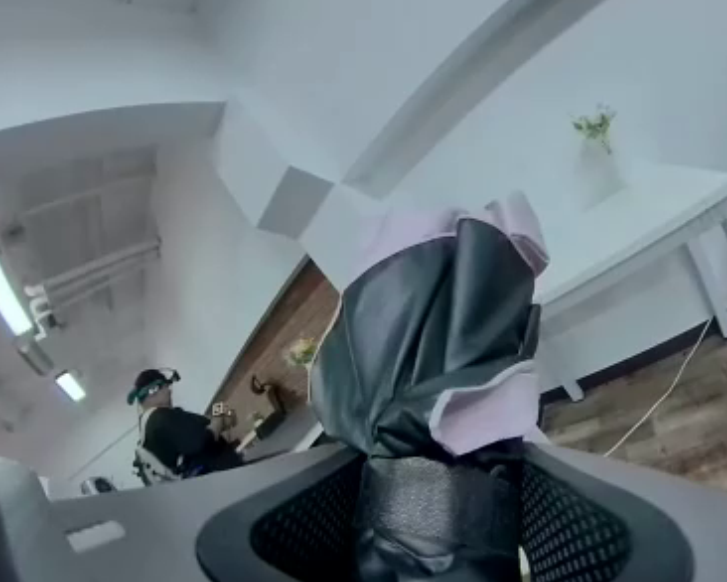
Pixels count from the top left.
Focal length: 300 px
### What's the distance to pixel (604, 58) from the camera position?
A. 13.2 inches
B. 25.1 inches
B.

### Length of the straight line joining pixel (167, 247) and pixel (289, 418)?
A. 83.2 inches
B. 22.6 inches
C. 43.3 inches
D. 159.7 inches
A.

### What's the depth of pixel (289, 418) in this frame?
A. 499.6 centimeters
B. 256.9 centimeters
B.

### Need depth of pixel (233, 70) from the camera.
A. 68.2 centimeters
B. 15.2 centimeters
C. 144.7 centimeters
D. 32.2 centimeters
C.

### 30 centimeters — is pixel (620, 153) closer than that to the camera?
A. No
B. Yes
A.

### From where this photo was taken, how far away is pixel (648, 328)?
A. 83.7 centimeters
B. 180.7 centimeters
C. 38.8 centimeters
A.

